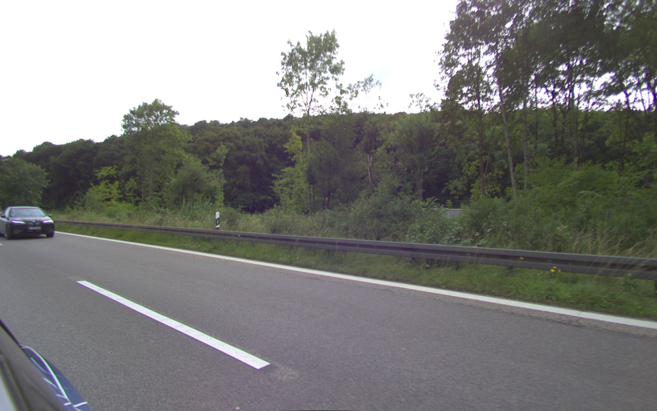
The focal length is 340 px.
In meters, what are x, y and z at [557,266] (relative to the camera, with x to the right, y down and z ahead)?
(3.86, 1.00, 5.63)

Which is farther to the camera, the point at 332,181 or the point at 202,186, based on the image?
the point at 202,186

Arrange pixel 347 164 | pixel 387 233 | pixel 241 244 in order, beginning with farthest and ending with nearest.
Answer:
pixel 347 164, pixel 241 244, pixel 387 233

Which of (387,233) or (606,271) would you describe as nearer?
(606,271)

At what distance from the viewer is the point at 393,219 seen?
10.6 meters

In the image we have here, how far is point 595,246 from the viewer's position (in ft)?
23.5

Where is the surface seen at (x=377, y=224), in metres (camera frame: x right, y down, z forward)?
(1.68, 0.62, 10.56)

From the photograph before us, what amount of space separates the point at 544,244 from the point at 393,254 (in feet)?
10.9

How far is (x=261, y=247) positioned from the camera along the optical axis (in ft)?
35.8

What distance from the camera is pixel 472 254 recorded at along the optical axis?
21.8 feet

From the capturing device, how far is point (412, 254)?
7261 millimetres

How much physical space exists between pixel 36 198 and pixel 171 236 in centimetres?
7618

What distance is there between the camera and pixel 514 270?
6.33 m

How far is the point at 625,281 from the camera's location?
503cm

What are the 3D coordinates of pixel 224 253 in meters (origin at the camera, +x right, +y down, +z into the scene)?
(-3.25, 1.57, 11.25)

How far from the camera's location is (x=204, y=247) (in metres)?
12.6

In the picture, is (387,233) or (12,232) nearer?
(387,233)

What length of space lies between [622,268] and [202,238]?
1206 centimetres

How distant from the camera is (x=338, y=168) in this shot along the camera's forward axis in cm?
2792

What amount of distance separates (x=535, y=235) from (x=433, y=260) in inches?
132

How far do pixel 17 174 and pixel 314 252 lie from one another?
85726 mm

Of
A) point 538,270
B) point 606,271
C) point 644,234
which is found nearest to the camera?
point 606,271

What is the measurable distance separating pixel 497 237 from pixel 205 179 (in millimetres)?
37206
